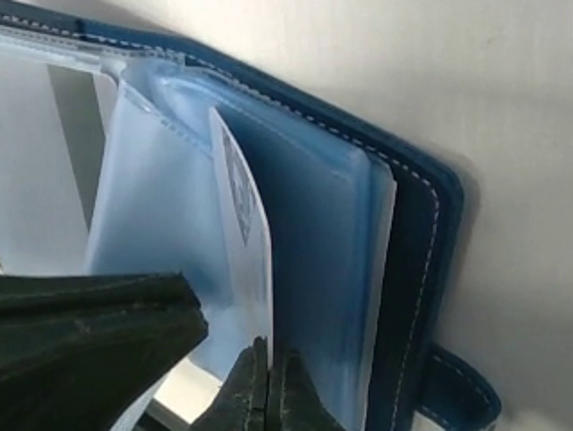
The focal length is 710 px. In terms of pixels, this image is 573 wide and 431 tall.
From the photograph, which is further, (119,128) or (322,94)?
(119,128)

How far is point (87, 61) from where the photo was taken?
16.8cm

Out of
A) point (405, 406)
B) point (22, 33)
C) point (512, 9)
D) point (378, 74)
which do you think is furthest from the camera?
point (22, 33)

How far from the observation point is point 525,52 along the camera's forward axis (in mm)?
105

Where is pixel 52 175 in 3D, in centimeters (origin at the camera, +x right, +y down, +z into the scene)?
(-6.4, -1.1, 19.5)

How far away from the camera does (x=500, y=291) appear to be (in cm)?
12.6

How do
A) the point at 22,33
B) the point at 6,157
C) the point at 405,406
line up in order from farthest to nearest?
1. the point at 6,157
2. the point at 22,33
3. the point at 405,406

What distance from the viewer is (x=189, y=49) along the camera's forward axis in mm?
157

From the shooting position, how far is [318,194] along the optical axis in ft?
0.447

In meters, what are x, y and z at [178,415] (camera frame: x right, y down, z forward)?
(-0.041, 0.075, 0.261)

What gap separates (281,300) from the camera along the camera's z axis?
0.156 meters

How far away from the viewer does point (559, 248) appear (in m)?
0.114

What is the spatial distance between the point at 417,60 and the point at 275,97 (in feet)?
0.111

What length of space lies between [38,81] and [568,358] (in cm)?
13.7

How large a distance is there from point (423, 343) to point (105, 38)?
3.91 inches

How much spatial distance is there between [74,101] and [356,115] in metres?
0.079

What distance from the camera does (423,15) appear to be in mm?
115

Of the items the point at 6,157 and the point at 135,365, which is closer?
the point at 135,365

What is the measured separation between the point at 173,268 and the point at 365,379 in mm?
59

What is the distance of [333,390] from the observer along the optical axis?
0.505 feet

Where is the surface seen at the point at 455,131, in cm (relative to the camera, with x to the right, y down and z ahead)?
(2.8, -1.4, 11.9)

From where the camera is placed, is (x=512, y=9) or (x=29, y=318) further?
(x=29, y=318)
